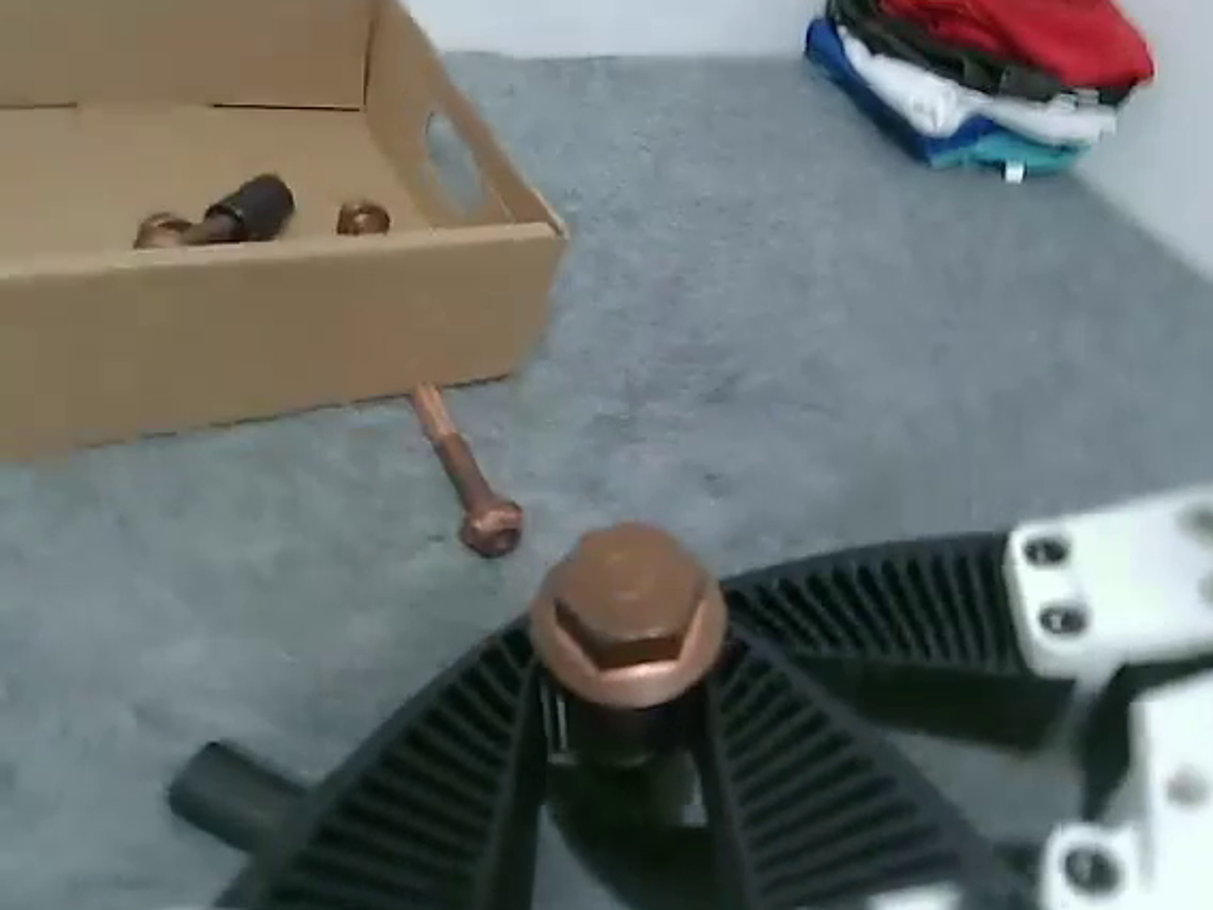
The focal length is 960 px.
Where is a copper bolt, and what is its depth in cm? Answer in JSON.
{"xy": [493, 525], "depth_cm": 30.0}
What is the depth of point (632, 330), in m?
0.409
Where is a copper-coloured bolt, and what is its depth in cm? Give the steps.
Location: (630, 613)
Opposite edges: (563, 686), (692, 557)
Size in pixels = sqrt((692 - 563)^2 + (686 - 557)^2) = 182 px
Real size ≈ 2.1 cm
Depth = focal length * real size / size in pixels = 960 * 2.1 / 182 = 11.1 cm
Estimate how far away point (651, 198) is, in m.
0.484
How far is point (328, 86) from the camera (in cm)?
43.7
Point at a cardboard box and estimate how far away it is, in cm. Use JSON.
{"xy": [167, 76], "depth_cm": 39.9}
